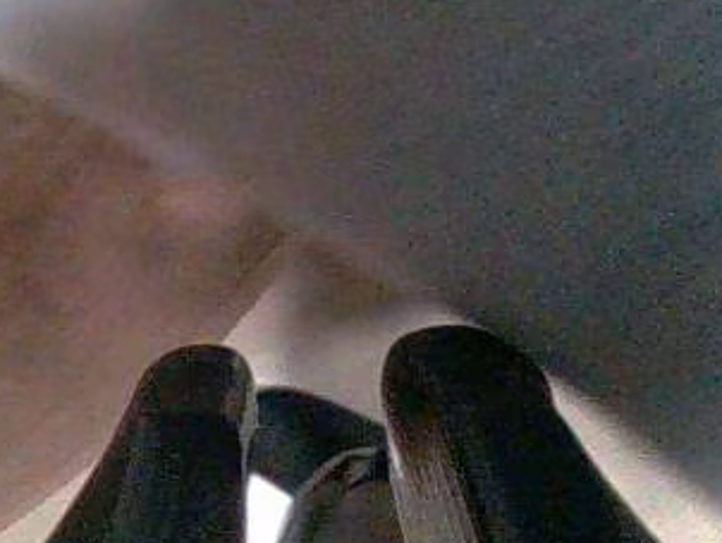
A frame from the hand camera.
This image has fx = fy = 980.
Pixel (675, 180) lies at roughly 7.1 cm from the camera.
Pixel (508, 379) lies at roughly 7.9 cm from the camera.
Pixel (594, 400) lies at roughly 9.0 cm from the camera.
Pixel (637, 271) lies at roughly 7.7 cm from the camera.
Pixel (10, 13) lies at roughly 10.6 cm from the camera.
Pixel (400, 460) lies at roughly 9.2 cm from the camera.
